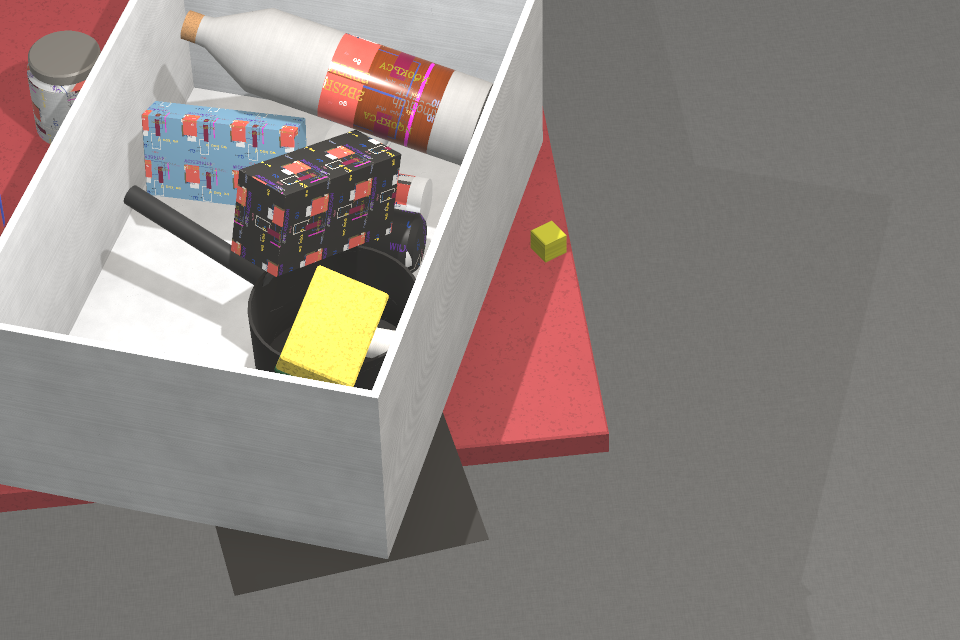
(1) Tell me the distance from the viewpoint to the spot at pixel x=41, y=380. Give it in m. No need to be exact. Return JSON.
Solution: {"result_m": 2.7}
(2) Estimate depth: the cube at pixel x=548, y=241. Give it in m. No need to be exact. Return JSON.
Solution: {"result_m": 3.0}
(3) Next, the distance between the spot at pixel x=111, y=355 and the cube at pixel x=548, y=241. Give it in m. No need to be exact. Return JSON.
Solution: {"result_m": 0.6}
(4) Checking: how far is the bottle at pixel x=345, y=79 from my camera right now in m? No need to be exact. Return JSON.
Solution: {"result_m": 2.8}
